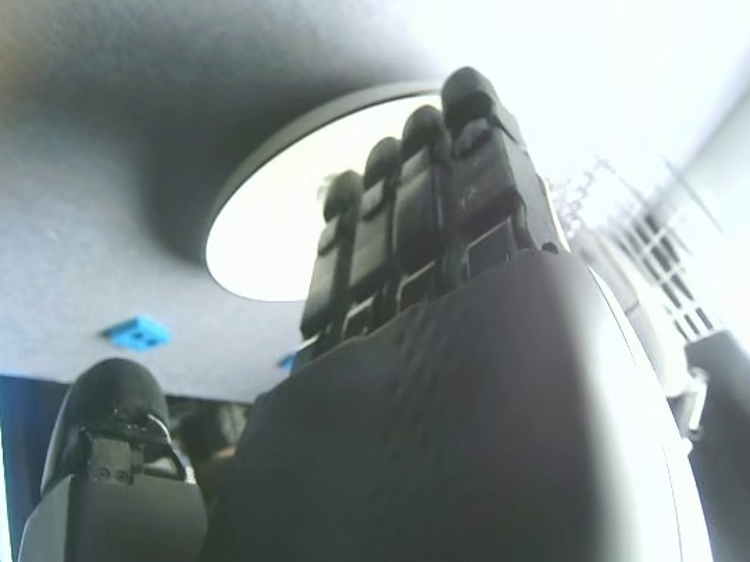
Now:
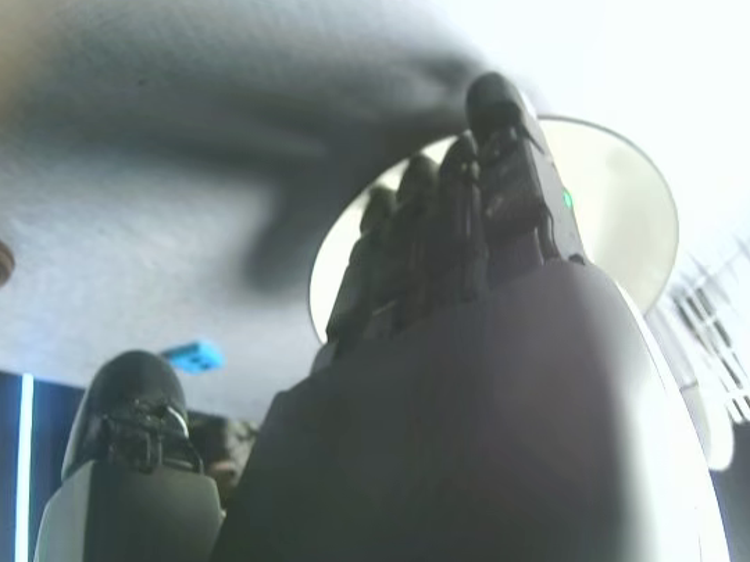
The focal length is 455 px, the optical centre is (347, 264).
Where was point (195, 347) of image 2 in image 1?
[134, 323]
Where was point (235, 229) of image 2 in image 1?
[133, 189]
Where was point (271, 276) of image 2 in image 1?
[192, 239]
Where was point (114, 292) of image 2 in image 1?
[26, 268]
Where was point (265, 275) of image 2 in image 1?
[185, 238]
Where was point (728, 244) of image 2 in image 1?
[664, 169]
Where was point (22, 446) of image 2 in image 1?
out of view
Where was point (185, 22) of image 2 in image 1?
out of view
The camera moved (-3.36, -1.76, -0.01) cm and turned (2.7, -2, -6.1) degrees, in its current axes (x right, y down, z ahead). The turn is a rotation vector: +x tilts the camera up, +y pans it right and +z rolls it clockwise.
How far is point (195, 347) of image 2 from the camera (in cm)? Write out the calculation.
In image 1: (134, 323)
Lens distortion: small
Without the rotation = (134, 323) rotated by (-2.7, 2, 6.1) degrees = (146, 322)
Disparity in x = 146 − 195 = -49 px
Pixels from centre = 146 − 347 = -201 px
Depth = (focal length × move right − pixels from centre × move ahead) / disparity = (455 × (-3.36) − (-201) × (-0.01)) / (-49) = (-1528.8 − 2.01) / (-49) = -1530.81 / (-49) = 31.2 cm
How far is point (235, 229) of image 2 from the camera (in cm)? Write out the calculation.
In image 1: (133, 189)
Lens distortion: small
Without the rotation = (133, 189) rotated by (-2.7, 2, 6.1) degrees = (161, 191)
Disparity in x = 161 − 235 = -74 px
Pixels from centre = 161 − 347 = -186 px
Depth = (focal length × move right − pixels from centre × move ahead) / disparity = (455 × (-3.36) − (-186) × (-0.01)) / (-74) = (-1528.8 − 1.86) / (-74) = -1530.66 / (-74) = 20.7 cm
